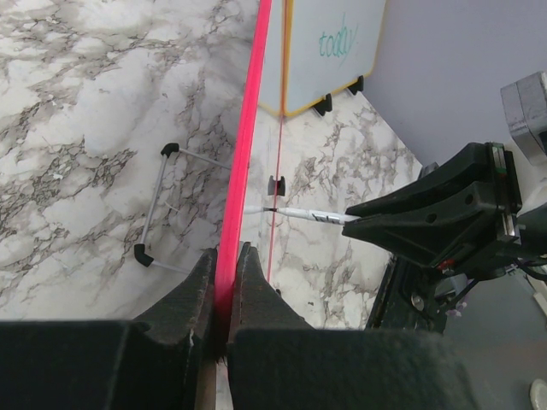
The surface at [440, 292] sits 0.658 m from the camera.
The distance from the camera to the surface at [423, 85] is 0.803 m.
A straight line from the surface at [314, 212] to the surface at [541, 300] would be 0.827 m long.
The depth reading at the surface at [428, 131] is 0.853 m.
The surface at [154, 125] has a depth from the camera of 0.439 m.
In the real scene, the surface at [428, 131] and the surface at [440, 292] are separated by 0.377 m, point to point.
